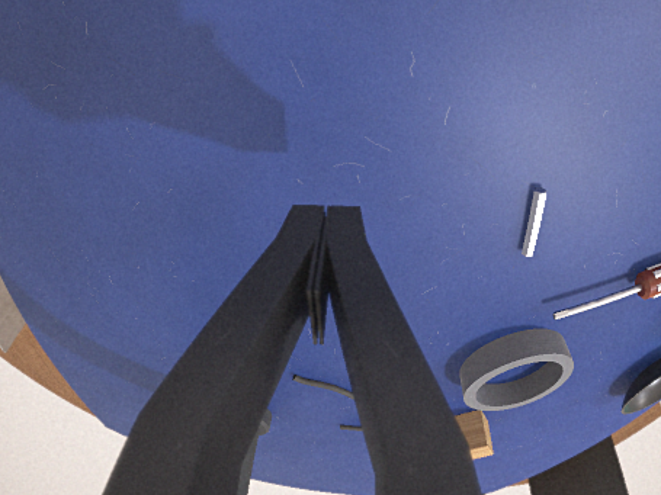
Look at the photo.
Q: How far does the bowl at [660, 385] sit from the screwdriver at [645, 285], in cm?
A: ~30.9 cm
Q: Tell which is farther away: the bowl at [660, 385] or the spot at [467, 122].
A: The bowl at [660, 385]
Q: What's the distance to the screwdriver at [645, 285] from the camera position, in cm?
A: ~16.5 cm
